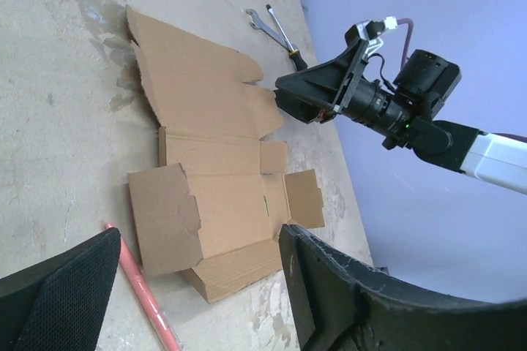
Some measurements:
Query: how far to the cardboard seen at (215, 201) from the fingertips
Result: About 8.8 inches
